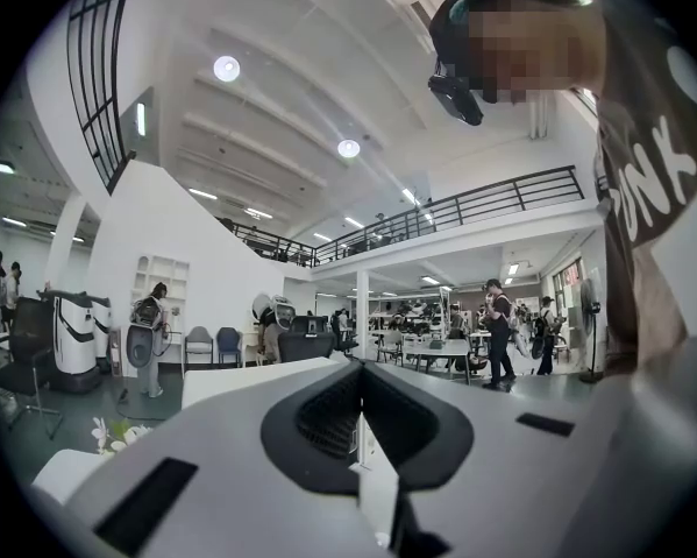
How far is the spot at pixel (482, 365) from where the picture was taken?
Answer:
The range from the camera to the spot at pixel (482, 365) is 2.79 meters.
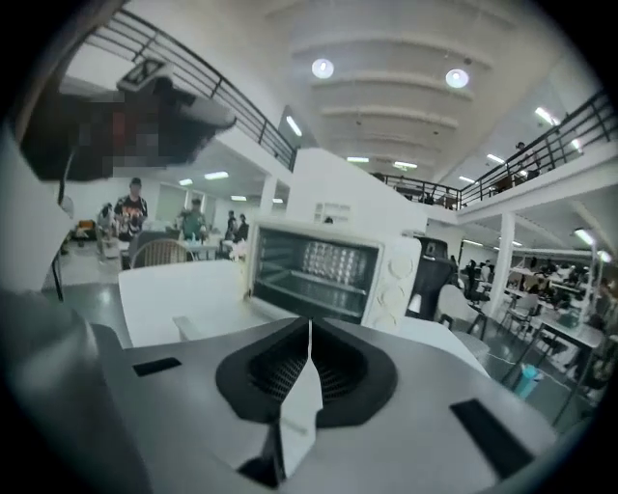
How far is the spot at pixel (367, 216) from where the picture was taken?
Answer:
The range from the camera to the spot at pixel (367, 216) is 3.58 meters.
